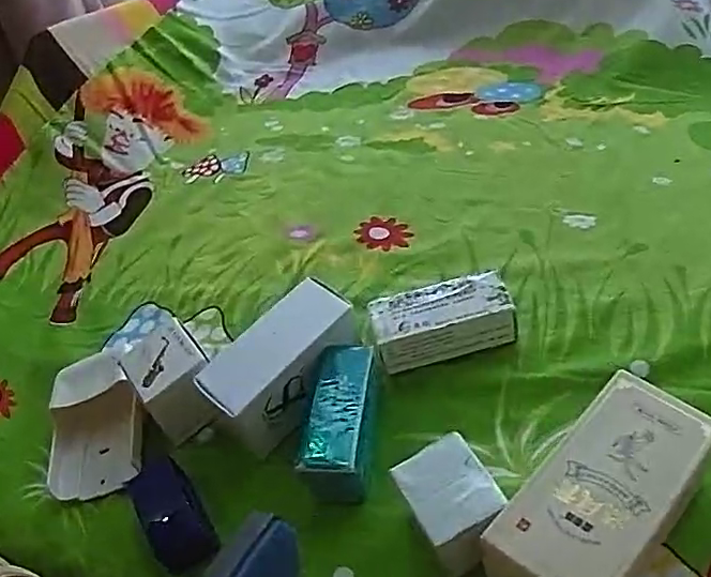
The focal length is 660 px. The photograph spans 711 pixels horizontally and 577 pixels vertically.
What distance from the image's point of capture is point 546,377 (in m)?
0.320

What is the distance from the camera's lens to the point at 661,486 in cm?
21.4

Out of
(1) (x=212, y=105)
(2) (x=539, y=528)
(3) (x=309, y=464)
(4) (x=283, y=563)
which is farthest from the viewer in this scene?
(1) (x=212, y=105)

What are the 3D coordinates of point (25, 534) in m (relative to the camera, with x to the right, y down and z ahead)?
(-0.200, 0.130, 0.327)

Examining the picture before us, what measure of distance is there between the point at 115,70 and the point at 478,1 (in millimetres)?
362

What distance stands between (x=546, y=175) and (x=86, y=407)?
0.337 metres

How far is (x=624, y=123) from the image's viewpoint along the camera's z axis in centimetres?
47.4

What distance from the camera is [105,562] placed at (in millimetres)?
305

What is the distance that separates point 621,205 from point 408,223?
0.465 feet

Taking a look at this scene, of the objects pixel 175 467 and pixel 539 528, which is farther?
pixel 175 467

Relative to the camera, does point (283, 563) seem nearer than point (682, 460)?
Yes

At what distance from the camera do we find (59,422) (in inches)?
14.09

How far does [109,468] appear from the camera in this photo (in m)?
0.342

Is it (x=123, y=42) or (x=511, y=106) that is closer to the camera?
(x=511, y=106)

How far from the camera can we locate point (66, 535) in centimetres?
32.1

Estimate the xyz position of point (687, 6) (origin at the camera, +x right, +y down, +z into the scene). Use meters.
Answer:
(0.303, -0.284, 0.541)

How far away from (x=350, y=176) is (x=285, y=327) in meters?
0.192

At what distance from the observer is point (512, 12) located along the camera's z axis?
61.1 cm

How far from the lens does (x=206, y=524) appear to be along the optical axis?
295 millimetres

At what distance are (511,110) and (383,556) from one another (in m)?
0.376

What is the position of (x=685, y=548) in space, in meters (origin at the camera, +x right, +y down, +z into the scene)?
(0.136, 0.113, 0.239)

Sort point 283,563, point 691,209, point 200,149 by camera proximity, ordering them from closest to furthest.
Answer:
point 283,563 → point 691,209 → point 200,149

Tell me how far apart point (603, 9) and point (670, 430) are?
0.497m
